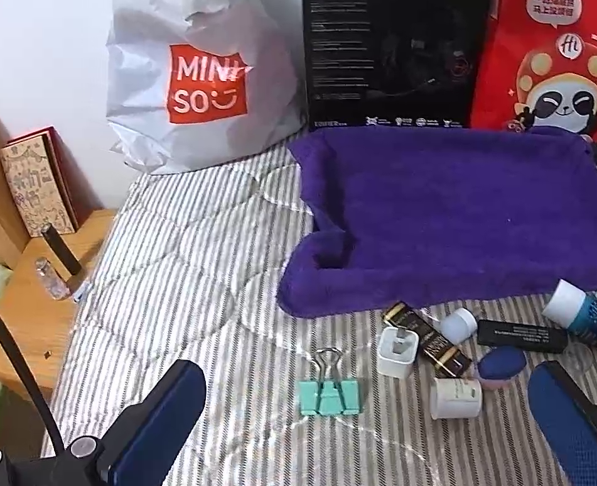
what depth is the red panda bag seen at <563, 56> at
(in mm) 335
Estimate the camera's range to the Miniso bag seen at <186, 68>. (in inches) 14.0
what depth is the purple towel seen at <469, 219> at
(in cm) 35.6
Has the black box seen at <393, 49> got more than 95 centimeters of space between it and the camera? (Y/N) N.
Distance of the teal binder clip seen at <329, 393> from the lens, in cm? 25.2
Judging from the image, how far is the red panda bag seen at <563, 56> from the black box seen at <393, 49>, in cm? 20.7
